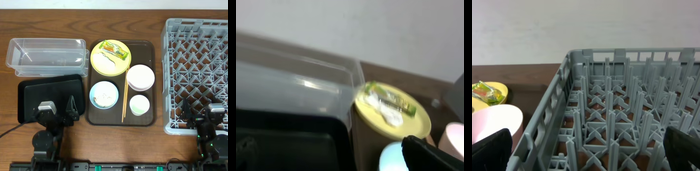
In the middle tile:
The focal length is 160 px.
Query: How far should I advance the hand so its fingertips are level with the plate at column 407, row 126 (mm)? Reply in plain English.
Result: Something like 211 millimetres.
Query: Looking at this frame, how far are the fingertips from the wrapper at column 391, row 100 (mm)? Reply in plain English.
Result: About 356 millimetres.
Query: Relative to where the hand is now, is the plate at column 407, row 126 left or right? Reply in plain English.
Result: Easy: right.
